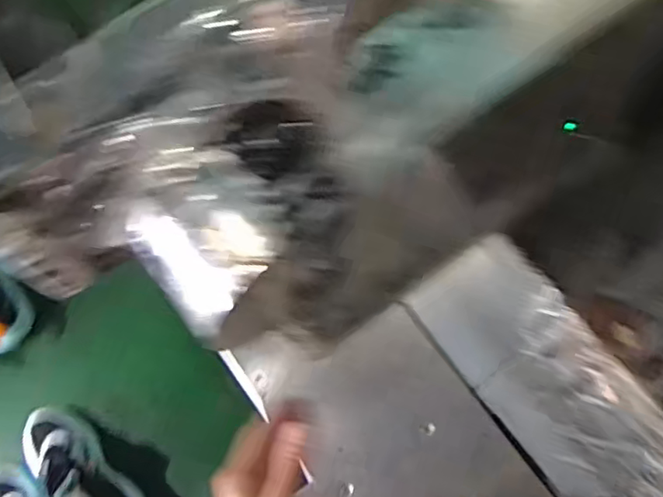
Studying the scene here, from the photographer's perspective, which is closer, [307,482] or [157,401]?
[307,482]

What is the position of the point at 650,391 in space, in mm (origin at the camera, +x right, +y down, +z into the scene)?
(217, 98, 407)

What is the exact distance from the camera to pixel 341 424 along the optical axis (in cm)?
79.8

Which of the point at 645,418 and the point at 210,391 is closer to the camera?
the point at 645,418

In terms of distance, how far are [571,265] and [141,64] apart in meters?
0.315

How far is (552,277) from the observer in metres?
0.430

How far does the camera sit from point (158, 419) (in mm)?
863

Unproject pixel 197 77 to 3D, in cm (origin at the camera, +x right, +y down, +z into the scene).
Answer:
(-5.1, -6.5, 24.1)

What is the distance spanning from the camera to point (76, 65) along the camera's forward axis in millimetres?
244

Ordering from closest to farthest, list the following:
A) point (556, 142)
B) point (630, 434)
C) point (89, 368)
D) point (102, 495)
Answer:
point (556, 142), point (630, 434), point (102, 495), point (89, 368)

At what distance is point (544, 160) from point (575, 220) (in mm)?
54

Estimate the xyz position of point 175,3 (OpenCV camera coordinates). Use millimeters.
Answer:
(-60, -95, 245)

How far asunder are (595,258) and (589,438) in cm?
19.9

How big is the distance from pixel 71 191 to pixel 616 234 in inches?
13.78

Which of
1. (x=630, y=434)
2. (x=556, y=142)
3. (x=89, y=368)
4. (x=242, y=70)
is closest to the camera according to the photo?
(x=242, y=70)

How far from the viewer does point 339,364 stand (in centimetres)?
81.2

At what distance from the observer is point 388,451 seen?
2.649 feet

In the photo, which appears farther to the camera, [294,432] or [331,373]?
[331,373]

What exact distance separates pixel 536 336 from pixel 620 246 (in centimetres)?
11.6

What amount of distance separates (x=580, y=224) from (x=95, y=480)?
645 millimetres

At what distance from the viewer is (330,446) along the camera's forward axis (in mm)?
792

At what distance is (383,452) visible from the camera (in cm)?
80.4

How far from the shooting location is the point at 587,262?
42.4cm
